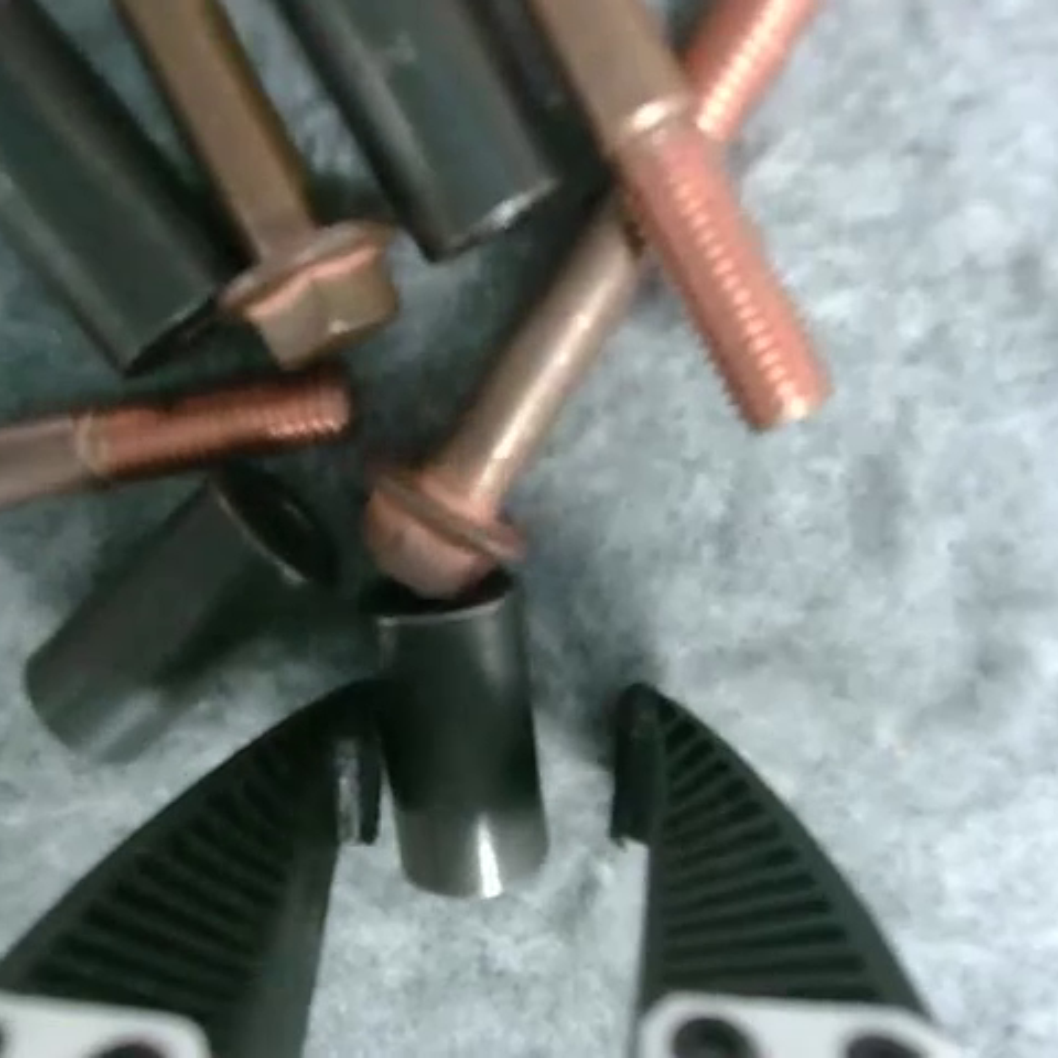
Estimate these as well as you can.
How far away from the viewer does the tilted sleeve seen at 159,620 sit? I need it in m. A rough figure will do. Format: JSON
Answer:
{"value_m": 0.10}
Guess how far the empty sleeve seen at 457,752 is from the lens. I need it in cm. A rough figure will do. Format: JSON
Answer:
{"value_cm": 10}
